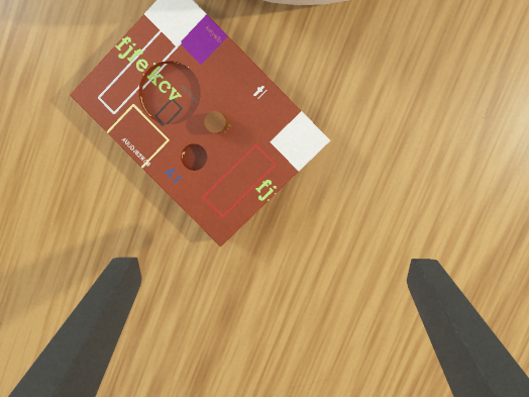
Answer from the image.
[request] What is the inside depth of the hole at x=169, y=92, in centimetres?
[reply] 0.5
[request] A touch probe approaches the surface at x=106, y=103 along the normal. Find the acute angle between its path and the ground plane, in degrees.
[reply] 90
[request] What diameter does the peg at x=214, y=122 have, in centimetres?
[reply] 1.0
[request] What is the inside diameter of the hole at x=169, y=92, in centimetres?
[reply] 3.2
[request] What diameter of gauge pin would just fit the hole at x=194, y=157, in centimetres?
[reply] 1.4
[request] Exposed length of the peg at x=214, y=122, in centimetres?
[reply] 0.9
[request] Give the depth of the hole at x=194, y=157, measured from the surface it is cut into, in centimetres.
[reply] 0.7
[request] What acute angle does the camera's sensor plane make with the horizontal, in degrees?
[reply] 9
